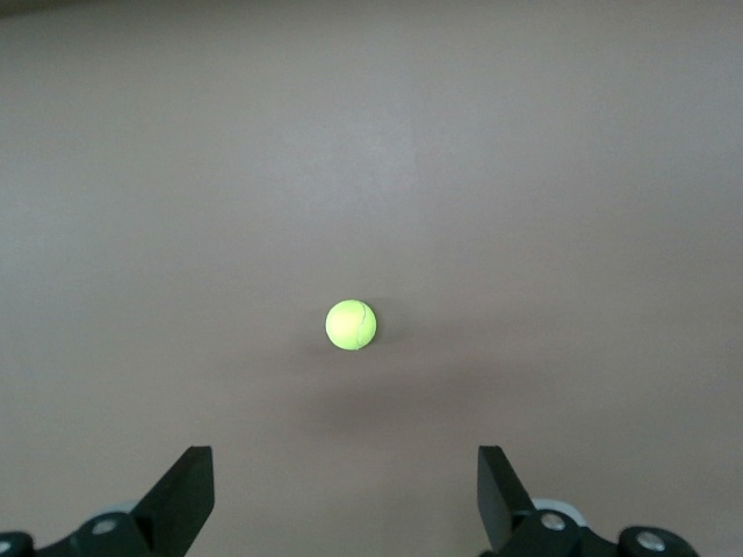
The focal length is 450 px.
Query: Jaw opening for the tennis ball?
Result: roughly 2.5 inches
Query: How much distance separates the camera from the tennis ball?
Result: It's roughly 22.5 inches from the lens.
